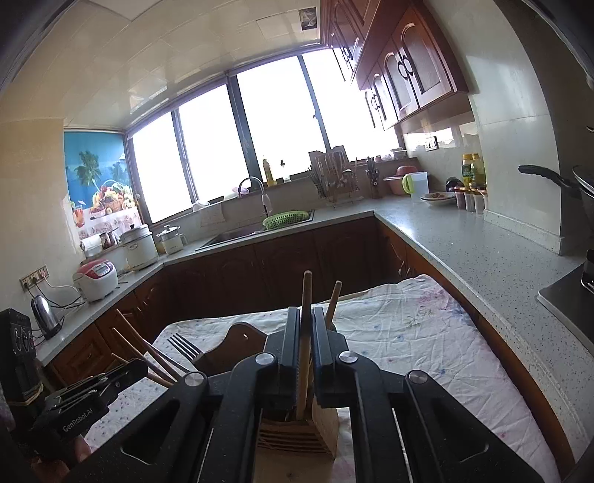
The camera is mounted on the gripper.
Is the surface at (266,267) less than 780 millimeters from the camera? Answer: no
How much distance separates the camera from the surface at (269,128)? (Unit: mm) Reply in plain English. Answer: The depth of the surface at (269,128) is 1760 millimeters.
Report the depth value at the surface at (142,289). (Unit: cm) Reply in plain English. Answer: The camera is separated from the surface at (142,289) by 116.8 centimeters.
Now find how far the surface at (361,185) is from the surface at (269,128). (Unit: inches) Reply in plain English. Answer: The actual distance between the surface at (269,128) and the surface at (361,185) is close to 37.5 inches.
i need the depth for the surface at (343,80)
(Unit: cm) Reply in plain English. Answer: The distance between the lens and the surface at (343,80) is 154.0 centimeters.
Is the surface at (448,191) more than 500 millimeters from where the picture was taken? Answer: yes
